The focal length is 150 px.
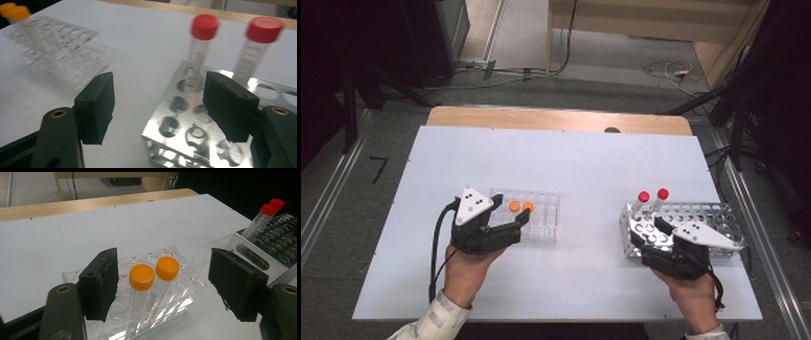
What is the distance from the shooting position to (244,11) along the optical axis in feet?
5.89

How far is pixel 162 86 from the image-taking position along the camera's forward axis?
24.9 centimetres

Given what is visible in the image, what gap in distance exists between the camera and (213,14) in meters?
0.44

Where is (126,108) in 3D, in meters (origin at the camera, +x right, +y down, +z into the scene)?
(-0.032, 0.035, 0.226)

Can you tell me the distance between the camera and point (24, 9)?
0.19 meters

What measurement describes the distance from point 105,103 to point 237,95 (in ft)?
0.22

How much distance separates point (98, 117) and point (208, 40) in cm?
10.0

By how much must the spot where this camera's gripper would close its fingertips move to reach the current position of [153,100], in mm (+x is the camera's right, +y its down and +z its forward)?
(-1, 17, 118)

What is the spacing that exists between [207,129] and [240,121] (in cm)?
5.0

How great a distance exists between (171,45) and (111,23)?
0.19 m

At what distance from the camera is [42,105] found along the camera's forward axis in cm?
24.1

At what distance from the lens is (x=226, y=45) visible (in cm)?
30.9

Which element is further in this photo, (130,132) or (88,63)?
(88,63)

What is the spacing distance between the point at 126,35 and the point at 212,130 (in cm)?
30.5

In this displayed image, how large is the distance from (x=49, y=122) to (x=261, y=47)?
0.14 metres

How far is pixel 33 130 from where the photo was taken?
0.21 m

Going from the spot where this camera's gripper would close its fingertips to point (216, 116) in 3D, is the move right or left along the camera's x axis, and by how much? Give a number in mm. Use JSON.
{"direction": "right", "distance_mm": 32}

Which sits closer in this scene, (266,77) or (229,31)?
(266,77)

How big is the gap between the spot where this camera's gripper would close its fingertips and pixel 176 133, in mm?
35

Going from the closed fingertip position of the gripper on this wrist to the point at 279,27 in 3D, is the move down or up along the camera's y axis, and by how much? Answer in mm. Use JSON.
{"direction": "up", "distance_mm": 46}

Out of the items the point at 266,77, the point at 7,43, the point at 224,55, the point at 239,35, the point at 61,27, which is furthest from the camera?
the point at 7,43

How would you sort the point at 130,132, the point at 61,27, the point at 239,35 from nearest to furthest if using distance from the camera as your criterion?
the point at 130,132, the point at 61,27, the point at 239,35

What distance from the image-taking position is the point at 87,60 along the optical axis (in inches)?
10.18

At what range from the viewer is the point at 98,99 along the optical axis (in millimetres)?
76

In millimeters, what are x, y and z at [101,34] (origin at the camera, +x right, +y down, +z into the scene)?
(-115, -122, 372)

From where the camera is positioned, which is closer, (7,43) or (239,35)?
(239,35)

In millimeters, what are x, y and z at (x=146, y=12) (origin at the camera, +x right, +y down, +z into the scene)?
(-5, -208, 436)
